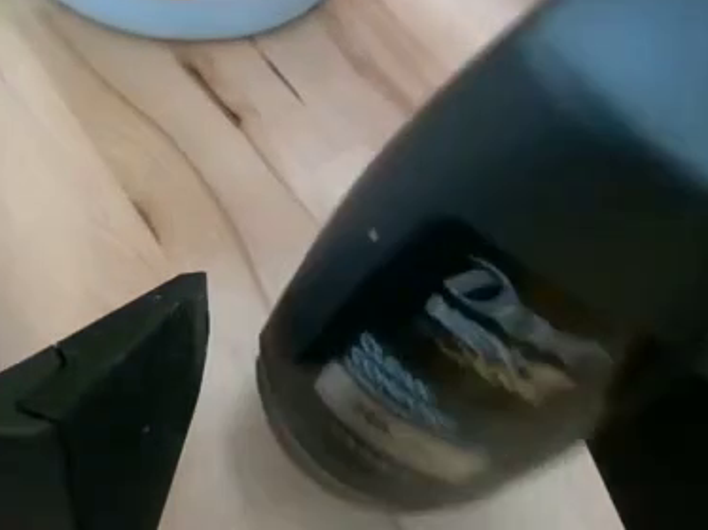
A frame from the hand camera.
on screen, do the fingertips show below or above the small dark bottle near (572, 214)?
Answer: below
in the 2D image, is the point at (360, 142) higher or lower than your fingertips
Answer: higher
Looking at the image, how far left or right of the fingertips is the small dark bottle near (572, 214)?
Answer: right by 0.013 metres
